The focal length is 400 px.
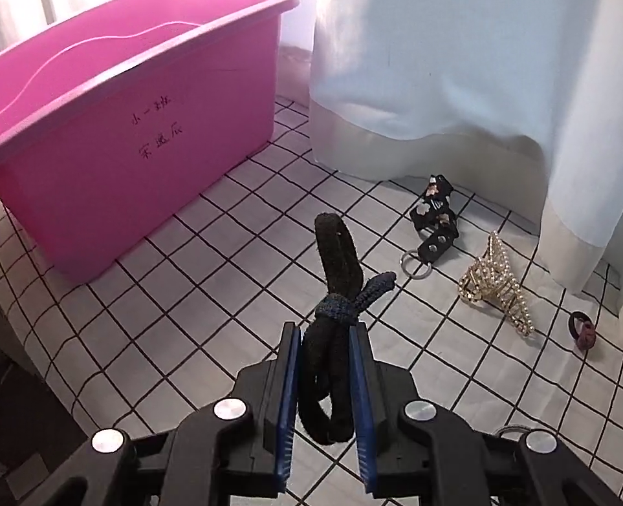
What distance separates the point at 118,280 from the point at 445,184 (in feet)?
1.105

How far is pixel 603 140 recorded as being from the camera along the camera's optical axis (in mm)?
233

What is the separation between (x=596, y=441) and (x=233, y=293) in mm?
350

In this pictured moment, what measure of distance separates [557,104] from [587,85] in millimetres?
73

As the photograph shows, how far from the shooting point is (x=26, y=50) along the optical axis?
0.324 metres

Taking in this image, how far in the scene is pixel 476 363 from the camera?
0.988 ft

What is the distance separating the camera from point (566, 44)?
0.261 metres

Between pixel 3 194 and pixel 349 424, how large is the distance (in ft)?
0.906

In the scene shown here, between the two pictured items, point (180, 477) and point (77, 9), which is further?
point (77, 9)

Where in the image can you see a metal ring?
[515,430]

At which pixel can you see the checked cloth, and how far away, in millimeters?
(208, 268), 359 millimeters

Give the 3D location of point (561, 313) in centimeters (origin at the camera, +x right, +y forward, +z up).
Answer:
(24.0, 32.5, -6.1)

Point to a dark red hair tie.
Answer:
[583,329]

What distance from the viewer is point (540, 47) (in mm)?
286

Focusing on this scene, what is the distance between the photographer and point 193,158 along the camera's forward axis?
36.7 cm

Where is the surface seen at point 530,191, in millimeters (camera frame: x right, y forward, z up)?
(239, 383, 65)

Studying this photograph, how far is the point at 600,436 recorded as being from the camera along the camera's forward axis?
0.249 meters

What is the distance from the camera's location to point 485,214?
1.329 feet

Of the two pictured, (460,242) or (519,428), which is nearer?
(519,428)

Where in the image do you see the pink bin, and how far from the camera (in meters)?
(118,126), 0.267 meters

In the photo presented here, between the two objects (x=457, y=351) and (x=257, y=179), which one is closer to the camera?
(x=457, y=351)

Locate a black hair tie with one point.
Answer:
[332,313]
